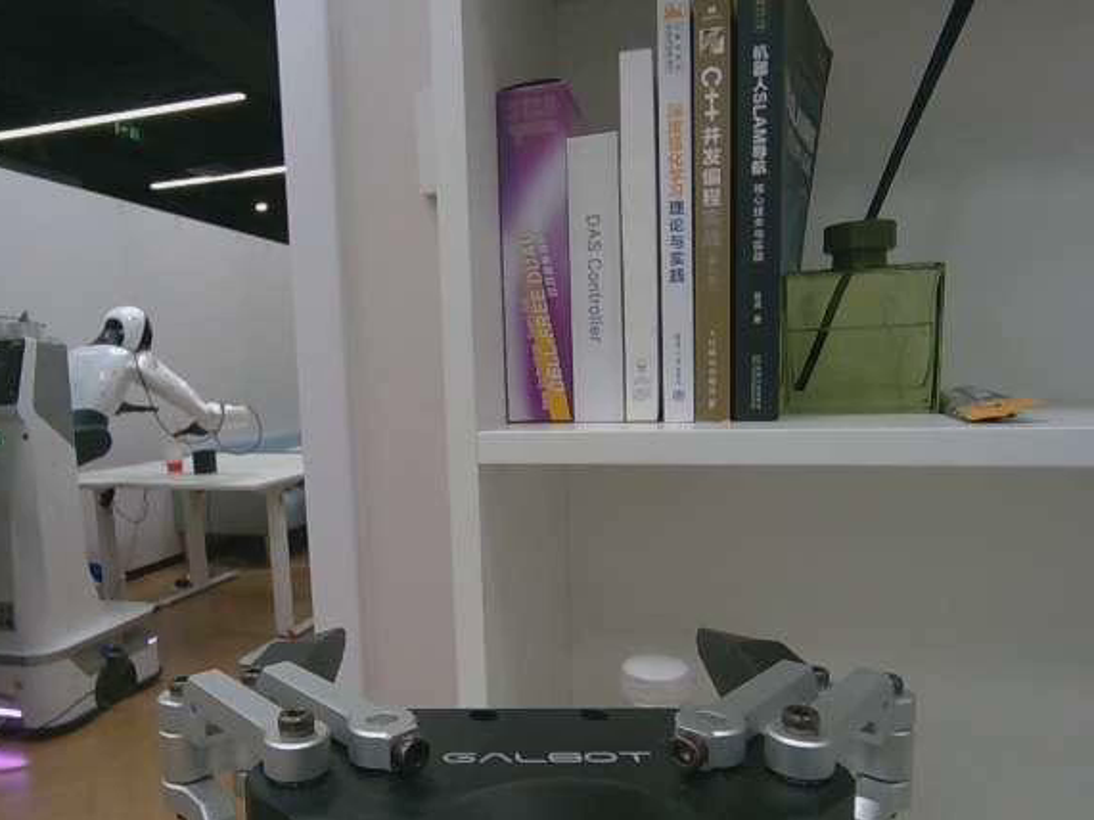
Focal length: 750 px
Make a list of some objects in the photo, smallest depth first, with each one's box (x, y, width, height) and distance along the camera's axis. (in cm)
1. book: [732, 0, 100, 420]; 40.4 cm
2. book: [694, 0, 40, 421]; 40.7 cm
3. book: [657, 0, 38, 421]; 41.6 cm
4. book: [619, 48, 42, 373]; 42.0 cm
5. white jar: [621, 653, 74, 56]; 43.2 cm
6. book: [567, 132, 58, 289]; 44.0 cm
7. black reed stick: [795, 0, 180, 391]; 44.2 cm
8. book: [496, 80, 83, 341]; 44.9 cm
9. green glass bottle: [782, 220, 163, 194]; 45.6 cm
10. white table: [79, 452, 231, 186]; 315.8 cm

